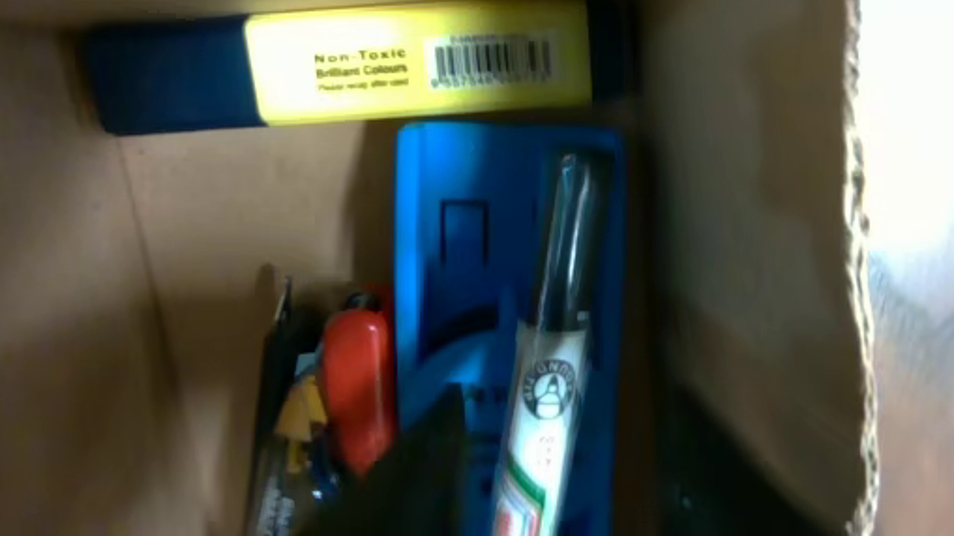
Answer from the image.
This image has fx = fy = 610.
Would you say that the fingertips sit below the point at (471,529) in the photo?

no

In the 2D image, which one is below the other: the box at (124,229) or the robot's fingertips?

the robot's fingertips

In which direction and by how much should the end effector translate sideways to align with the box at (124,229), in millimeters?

left 107 mm

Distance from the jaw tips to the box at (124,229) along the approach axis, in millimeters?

60 mm

